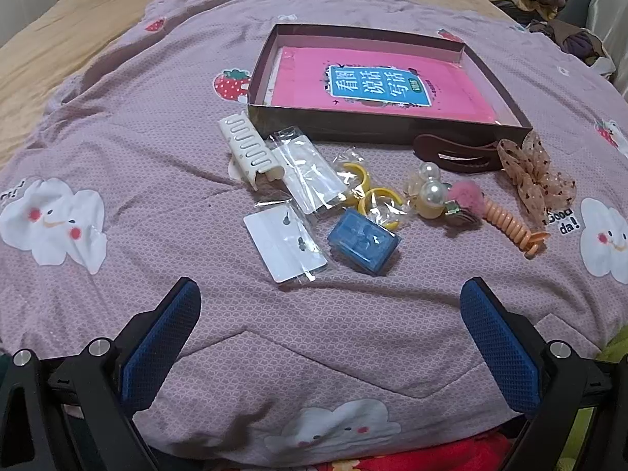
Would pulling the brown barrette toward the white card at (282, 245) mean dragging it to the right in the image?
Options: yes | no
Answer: no
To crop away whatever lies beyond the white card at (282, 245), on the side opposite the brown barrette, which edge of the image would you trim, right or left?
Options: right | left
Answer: left
